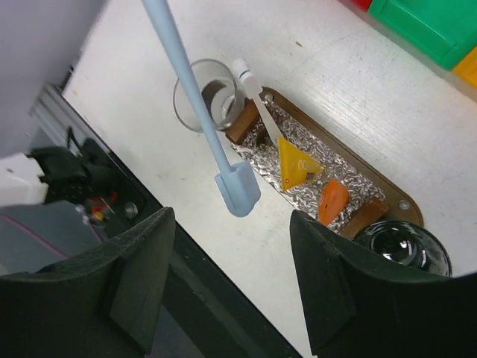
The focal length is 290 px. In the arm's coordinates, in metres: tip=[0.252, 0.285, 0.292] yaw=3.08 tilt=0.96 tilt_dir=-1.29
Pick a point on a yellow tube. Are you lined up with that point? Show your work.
Yellow tube: at (299, 167)
Where the gripper would land, going straight down: (248, 210)
Offset right in the image: about 0.003 m
Offset up in the image: about 0.030 m
Image right, in the arm's axes = (cos(yaw), sin(yaw)) = (cos(3.08), sin(3.08)) = (-0.998, 0.062)
Image up, in the arm's axes = (-sin(yaw), cos(yaw)) = (-0.062, -0.998)
Move = offset right * image right + offset up * image up = 0.003 * (-0.998, 0.062) + 0.030 * (-0.062, -0.998) = (-0.005, -0.030) m
Goal = tip + move = (0.252, 0.285) + (-0.005, -0.030) = (0.247, 0.255) m
Distance to move = sqrt((-0.005)^2 + (-0.030)^2) = 0.030 m
Lined up (within 0.02 m)? 0.030 >= 0.02, so no
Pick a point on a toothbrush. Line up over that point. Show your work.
Toothbrush: at (241, 68)
Where the gripper would land, going straight down: (248, 210)
Offset right in the image: about -0.026 m
Offset up in the image: about 0.105 m
Image right, in the arm's axes = (cos(yaw), sin(yaw)) = (cos(3.08), sin(3.08)) = (-0.998, 0.062)
Image up, in the arm's axes = (-sin(yaw), cos(yaw)) = (-0.062, -0.998)
Move = offset right * image right + offset up * image up = -0.026 * (-0.998, 0.062) + 0.105 * (-0.062, -0.998) = (0.019, -0.106) m
Goal = tip + move = (0.252, 0.285) + (0.019, -0.106) = (0.271, 0.179) m
Distance to move = sqrt(0.019^2 + (-0.106)^2) = 0.108 m
Already lined up (within 0.02 m)? 0.108 >= 0.02, so no
